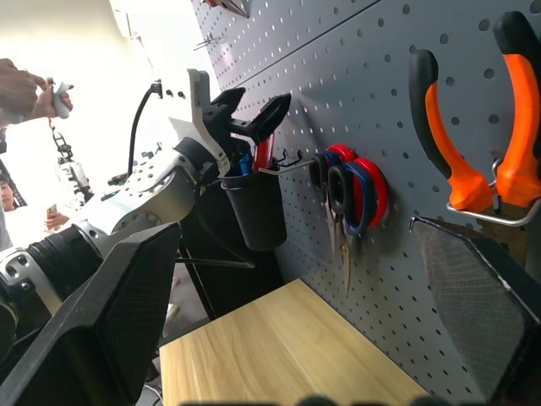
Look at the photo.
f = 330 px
Range to the black cup located at x=254, y=207? Round it. -> ~0.42 m
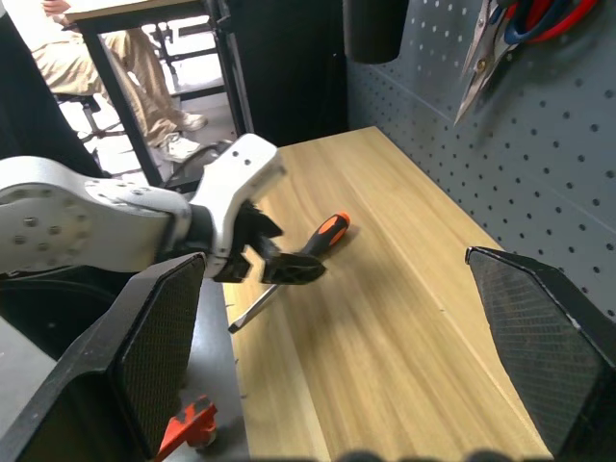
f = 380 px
Range to the screwdriver located at x=322, y=234? Round it. -> ~0.41 m
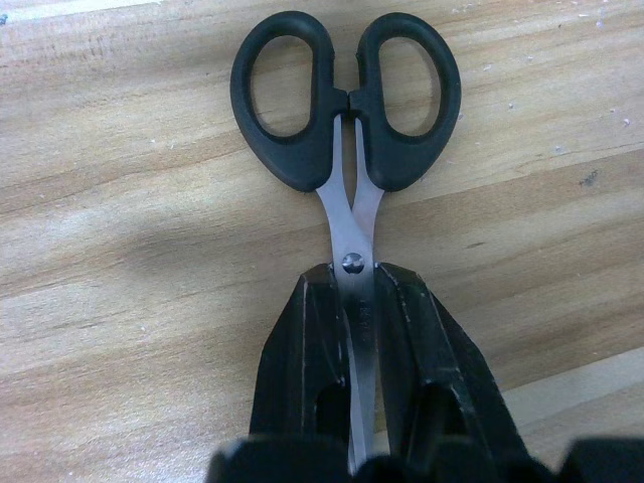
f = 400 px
Range to the black-handled scissors located at x=347, y=141? Round it. -> ~0.12 m
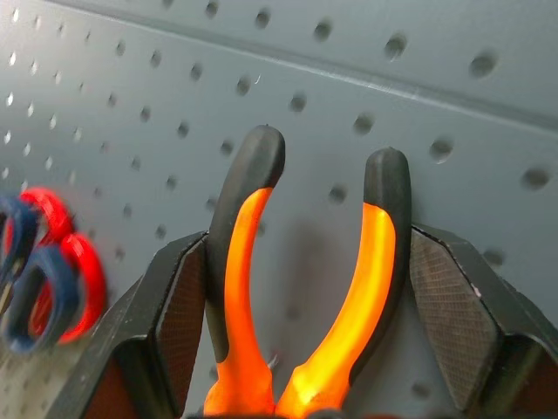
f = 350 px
Range to the orange-and-black pliers located at x=236, y=261? Round it. -> ~0.09 m
